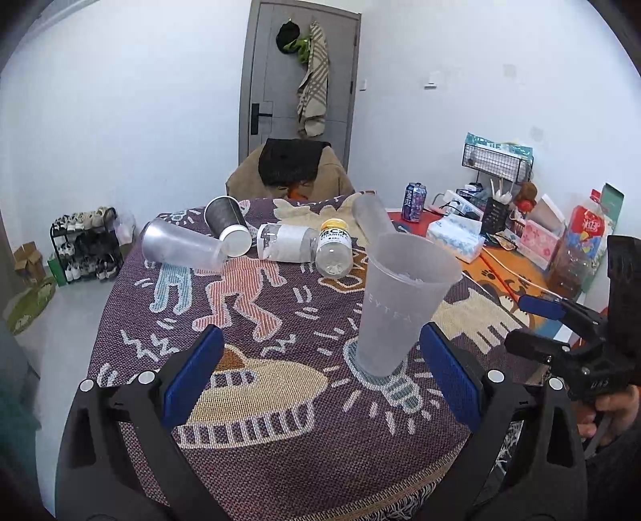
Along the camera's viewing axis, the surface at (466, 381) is 6.7 centimeters out.
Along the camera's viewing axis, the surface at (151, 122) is 120.8 centimeters out.
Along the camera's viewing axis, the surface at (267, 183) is 109.6 centimeters out.
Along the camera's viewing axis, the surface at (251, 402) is 21.1 centimeters out.
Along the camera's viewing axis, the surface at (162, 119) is 123.9 centimeters out.
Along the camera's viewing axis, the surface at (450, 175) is 104.8 centimeters out.
